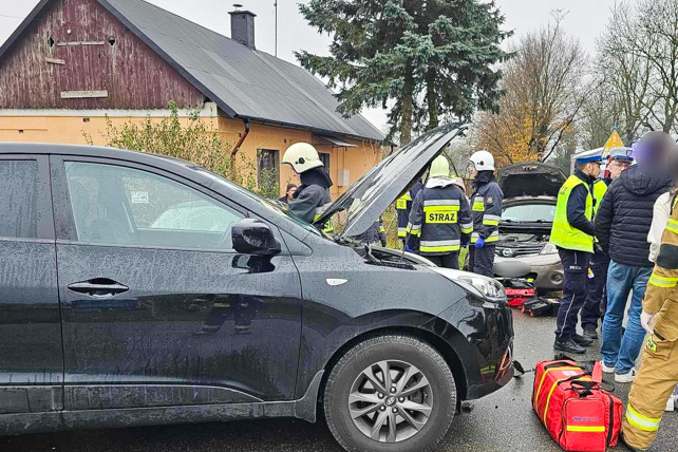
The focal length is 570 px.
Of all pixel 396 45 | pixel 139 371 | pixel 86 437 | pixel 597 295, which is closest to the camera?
pixel 139 371

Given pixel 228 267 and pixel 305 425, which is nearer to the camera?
pixel 228 267

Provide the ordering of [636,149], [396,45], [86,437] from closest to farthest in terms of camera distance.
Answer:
[86,437], [636,149], [396,45]

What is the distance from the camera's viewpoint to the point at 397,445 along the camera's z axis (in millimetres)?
3128

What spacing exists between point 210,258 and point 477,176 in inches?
176

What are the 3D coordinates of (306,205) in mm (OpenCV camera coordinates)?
(-280, -180, 5091)

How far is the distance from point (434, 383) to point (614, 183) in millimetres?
2484

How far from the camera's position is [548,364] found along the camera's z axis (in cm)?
385

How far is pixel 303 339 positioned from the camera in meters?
3.02

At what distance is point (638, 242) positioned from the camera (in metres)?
4.25

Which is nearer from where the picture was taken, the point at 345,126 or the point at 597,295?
the point at 597,295

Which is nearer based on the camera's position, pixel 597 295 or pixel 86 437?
pixel 86 437

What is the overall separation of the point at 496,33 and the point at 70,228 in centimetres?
1703

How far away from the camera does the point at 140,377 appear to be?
9.70 feet

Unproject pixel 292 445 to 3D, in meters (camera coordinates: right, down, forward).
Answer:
(-0.28, 1.33, 3.41)

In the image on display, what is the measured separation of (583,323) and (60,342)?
4.59m

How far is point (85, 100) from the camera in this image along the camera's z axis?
19231 mm

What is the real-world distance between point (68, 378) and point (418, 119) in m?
16.3

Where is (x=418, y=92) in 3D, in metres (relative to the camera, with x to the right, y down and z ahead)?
(2.44, -4.04, 17.23)

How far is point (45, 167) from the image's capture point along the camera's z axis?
3047 millimetres

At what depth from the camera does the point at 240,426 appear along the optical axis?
3.70 meters

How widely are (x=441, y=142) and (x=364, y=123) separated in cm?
2806

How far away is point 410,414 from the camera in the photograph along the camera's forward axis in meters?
3.14
